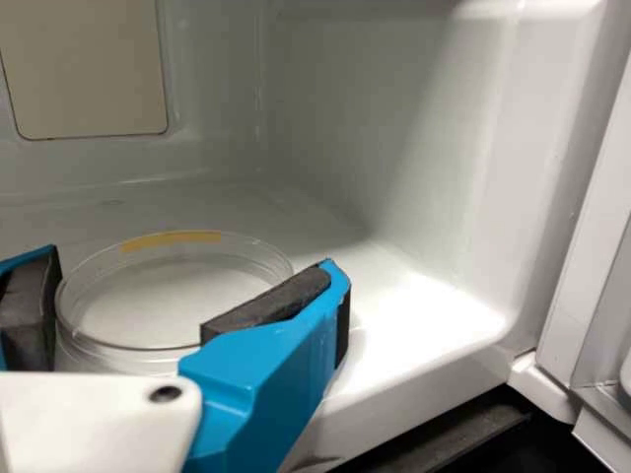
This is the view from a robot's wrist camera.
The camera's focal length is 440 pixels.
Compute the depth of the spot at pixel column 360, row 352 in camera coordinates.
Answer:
Approximately 184 millimetres
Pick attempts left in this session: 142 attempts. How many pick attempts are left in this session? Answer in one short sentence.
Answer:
There are 142 attempts left in this session.
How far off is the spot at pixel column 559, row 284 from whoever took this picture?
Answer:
Approximately 185 millimetres
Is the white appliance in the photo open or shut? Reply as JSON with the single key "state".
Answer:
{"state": "open"}
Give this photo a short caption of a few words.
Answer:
Gripper at a clear dish in a white chamber
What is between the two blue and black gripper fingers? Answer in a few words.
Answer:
A clear round dish
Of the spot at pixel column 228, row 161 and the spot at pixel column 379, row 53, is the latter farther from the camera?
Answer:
Nope
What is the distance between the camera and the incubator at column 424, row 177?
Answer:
Approximately 228 millimetres
